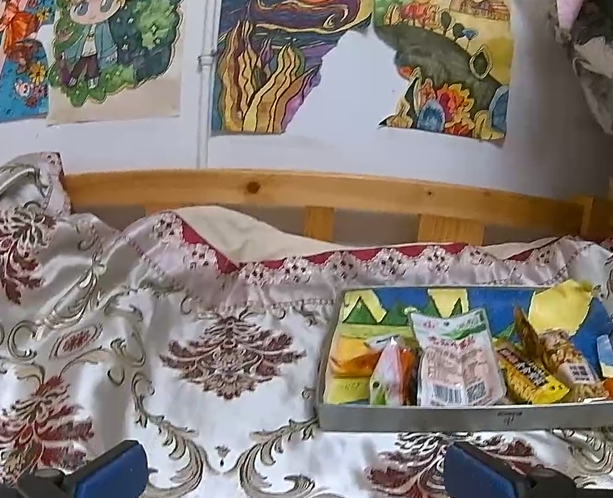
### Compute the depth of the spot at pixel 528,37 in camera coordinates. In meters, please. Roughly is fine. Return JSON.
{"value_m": 0.74}

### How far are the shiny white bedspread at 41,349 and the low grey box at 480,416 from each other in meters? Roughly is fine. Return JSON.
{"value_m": 0.47}

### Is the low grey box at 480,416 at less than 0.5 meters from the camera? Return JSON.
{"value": true}

